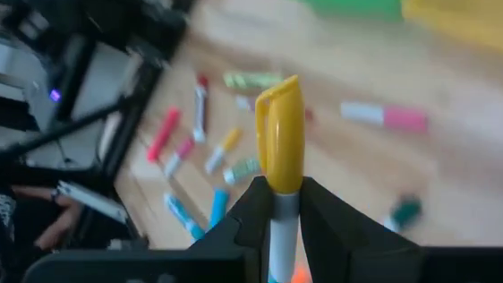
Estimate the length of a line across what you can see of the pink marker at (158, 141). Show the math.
True size ~ 11.7 cm
Opposite edges: (149, 160), (177, 109)
Size in the image = sqrt((177 - 149)**2 + (160 - 109)**2) = 58 px
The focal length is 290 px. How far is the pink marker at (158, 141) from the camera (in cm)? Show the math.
Distance = focal length * true size / size in the image = 290 * 11.7 / 58 = 58.5 cm
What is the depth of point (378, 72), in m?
0.315
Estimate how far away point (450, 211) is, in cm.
24.5
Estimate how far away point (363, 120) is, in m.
0.314
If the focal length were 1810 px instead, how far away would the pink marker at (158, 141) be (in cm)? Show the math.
Distance = focal length * true size / size in the image = 1810 * 11.7 / 58 = 365.1 cm
